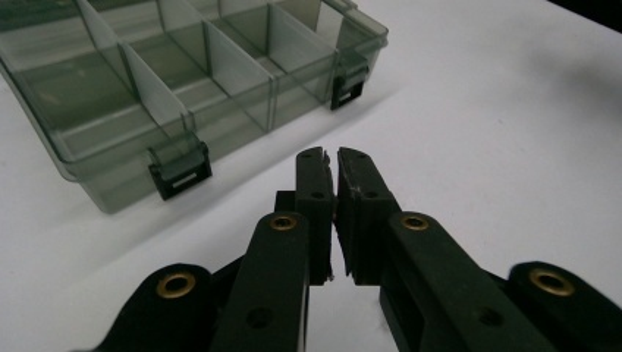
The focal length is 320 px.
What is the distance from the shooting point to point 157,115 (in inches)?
6.81

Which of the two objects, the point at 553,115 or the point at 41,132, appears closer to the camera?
the point at 41,132

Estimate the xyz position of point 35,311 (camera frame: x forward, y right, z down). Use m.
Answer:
(0.118, -0.103, 0.051)

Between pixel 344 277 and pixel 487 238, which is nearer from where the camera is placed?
pixel 344 277

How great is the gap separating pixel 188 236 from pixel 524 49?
357mm

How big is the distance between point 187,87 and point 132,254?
0.11 meters

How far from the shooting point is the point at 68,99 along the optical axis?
160 mm

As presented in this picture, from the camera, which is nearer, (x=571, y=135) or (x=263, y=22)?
(x=263, y=22)

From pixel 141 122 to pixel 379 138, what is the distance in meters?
0.14

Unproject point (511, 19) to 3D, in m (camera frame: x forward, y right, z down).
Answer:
(0.354, 0.227, -0.175)

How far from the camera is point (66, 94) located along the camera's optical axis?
158 mm

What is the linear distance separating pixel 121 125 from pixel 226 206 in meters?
0.08

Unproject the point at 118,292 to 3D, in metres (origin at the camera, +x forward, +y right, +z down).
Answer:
(0.127, -0.077, 0.047)

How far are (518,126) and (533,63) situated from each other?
0.358 ft

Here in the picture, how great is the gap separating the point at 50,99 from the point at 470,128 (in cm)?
25.5

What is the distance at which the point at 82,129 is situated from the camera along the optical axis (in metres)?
0.17

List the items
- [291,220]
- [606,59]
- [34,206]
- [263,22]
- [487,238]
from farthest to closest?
[606,59] → [263,22] → [487,238] → [34,206] → [291,220]

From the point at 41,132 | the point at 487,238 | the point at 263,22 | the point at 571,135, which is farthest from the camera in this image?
the point at 571,135

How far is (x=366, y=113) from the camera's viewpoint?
21.9 cm

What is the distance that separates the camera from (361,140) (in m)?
0.20

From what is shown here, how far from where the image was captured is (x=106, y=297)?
0.411 feet

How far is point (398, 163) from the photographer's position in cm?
19.6

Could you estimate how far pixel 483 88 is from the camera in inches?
10.32
